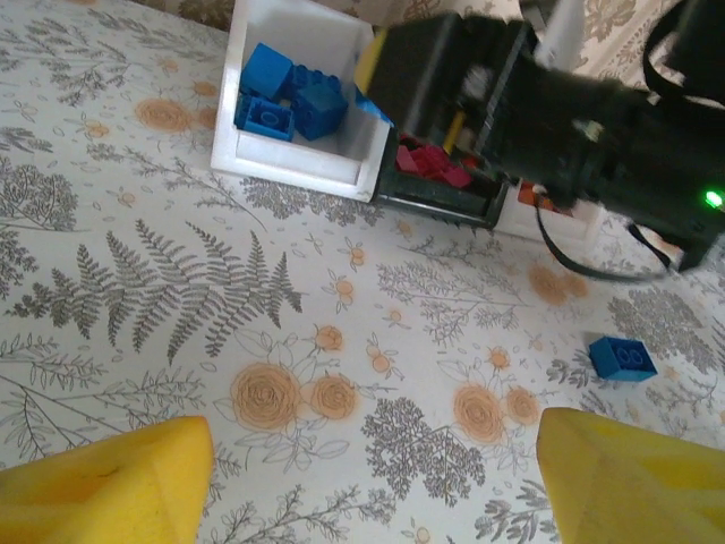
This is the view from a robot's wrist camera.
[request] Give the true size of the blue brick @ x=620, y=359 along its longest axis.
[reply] Roughly 54 millimetres at its longest.
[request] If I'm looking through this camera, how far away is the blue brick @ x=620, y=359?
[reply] 367 millimetres or so.
